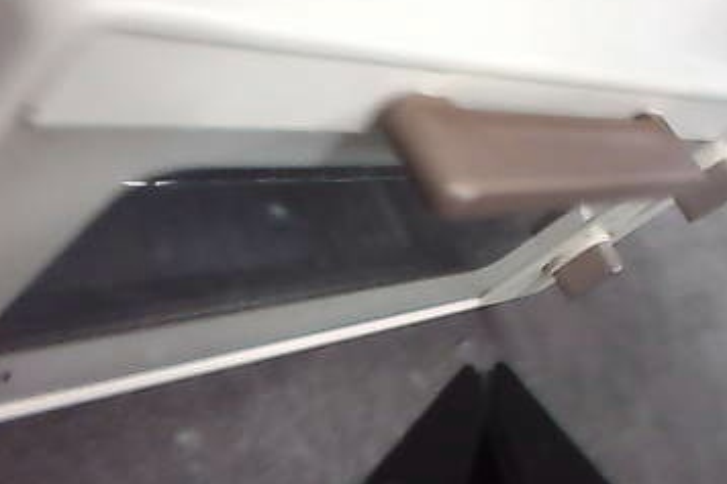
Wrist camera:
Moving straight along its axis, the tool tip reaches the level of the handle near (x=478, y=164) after 83 millimeters.
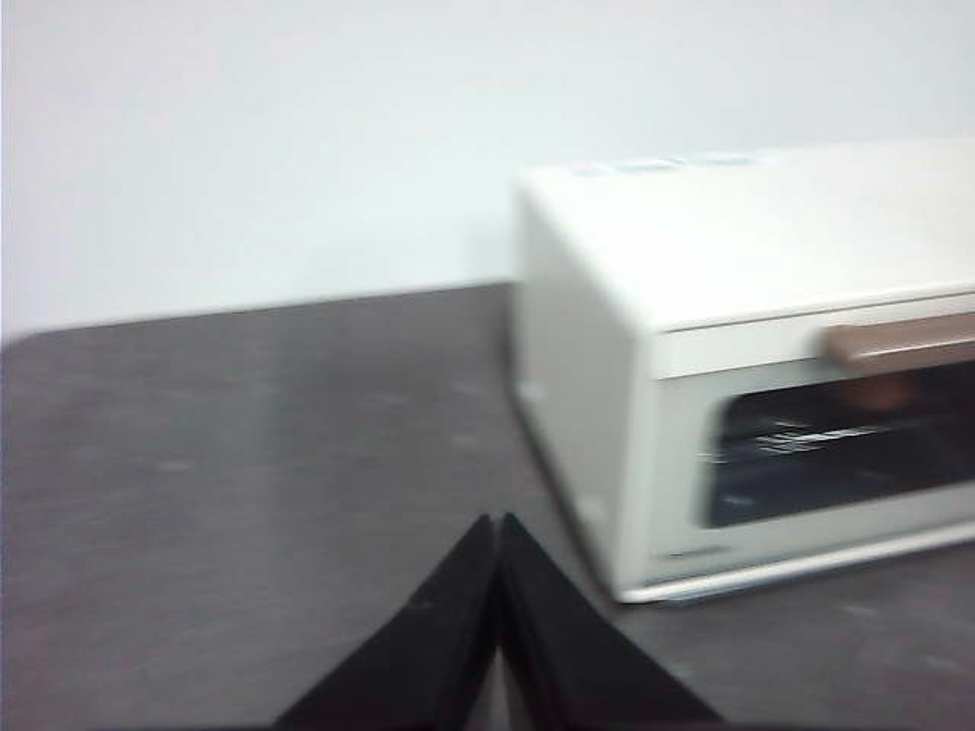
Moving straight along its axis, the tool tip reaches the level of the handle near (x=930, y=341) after 168 millimeters.
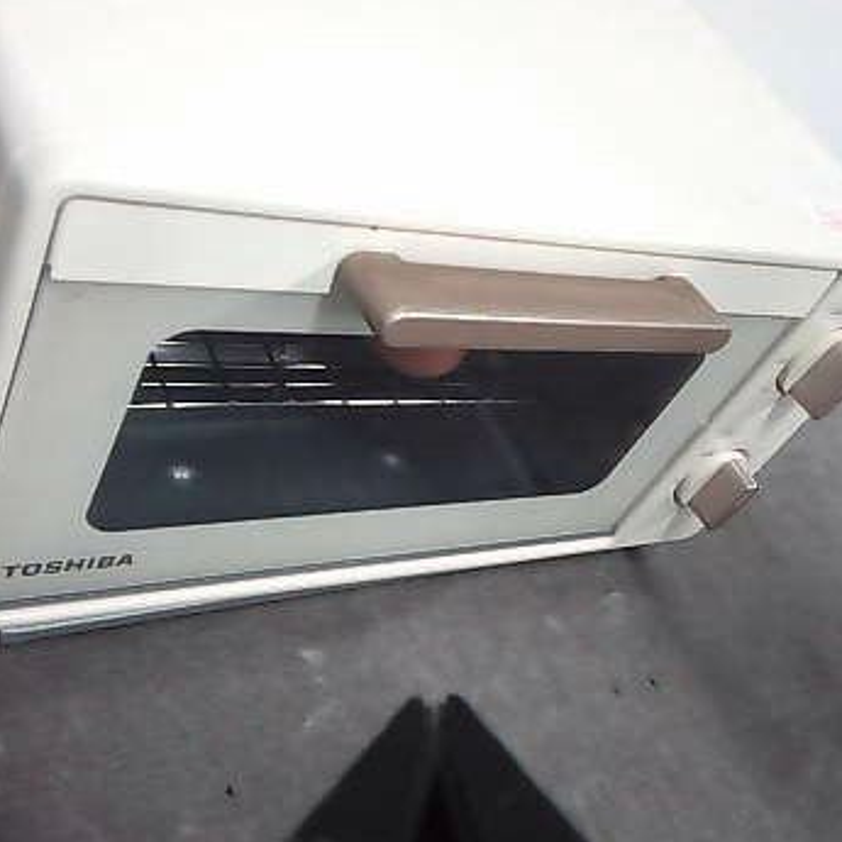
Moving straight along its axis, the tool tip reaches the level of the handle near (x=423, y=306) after 174 millimeters.
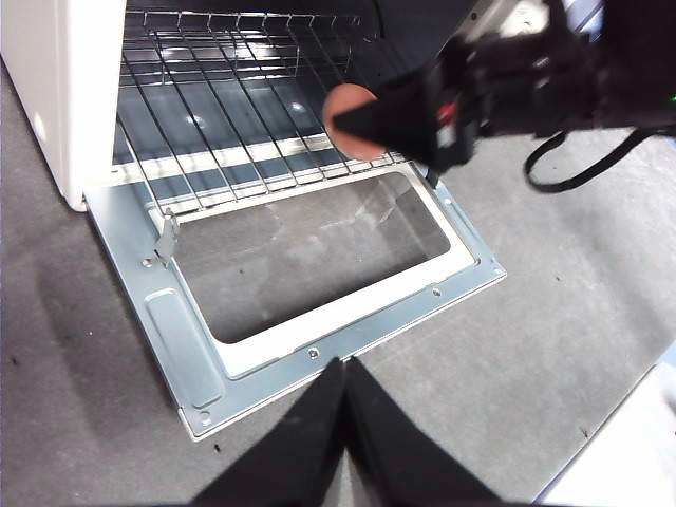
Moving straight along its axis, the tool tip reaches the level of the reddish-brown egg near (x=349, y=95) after 240 millimeters.
